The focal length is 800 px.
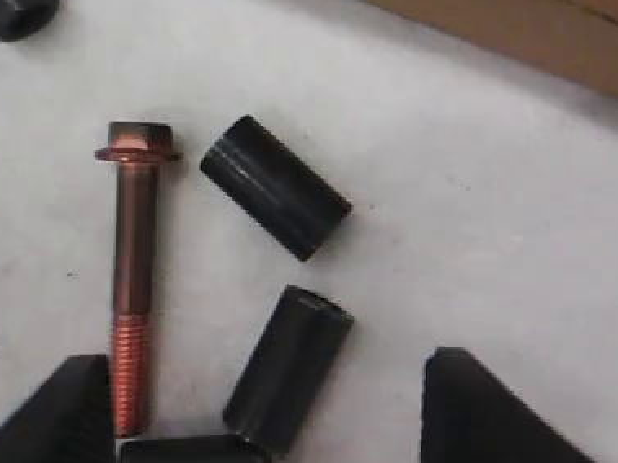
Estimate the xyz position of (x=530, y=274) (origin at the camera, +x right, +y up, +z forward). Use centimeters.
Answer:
(5.6, -1.1, 20.7)

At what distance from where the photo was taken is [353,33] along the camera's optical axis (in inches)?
7.93

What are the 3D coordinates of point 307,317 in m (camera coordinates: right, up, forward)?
(0.000, -0.021, 0.196)

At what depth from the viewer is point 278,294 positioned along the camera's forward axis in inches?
8.09

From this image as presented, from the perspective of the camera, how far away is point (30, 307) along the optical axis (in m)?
0.200

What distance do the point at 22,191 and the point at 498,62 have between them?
0.125m

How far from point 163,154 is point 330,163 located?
4.2 centimetres

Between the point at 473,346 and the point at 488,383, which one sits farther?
the point at 473,346

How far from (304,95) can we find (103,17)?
2.17 inches

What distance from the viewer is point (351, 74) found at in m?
0.202

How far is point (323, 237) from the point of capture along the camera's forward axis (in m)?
0.196

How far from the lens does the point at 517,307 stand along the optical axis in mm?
207

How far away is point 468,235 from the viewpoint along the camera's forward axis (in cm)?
20.5

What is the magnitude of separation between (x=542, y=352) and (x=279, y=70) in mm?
97

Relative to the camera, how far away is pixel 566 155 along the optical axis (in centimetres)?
20.5

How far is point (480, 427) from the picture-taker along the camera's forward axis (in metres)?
0.096

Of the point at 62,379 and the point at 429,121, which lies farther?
the point at 429,121

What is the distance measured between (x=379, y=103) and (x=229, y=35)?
0.138 ft

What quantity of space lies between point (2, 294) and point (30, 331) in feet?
0.039

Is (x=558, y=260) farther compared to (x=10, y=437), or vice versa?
(x=558, y=260)

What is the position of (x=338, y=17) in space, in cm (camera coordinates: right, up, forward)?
(0.8, 5.5, 20.1)
